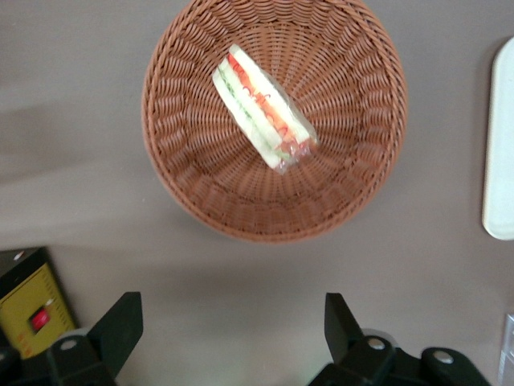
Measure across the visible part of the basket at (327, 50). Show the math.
Physical span ≈ 28.9 cm
Edge pixels: (142, 121), (405, 121)
Apparent span = 405 - 142 = 263 px
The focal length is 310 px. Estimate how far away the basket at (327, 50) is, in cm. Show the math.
Depth = focal length · physical span / apparent span = 310 · 28.9 / 263 = 34.1 cm
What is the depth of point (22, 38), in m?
0.370
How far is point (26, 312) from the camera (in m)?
0.419
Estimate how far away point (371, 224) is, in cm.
44.3
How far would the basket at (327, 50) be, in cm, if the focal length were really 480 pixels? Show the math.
Depth = focal length · physical span / apparent span = 480 · 28.9 / 263 = 52.7 cm
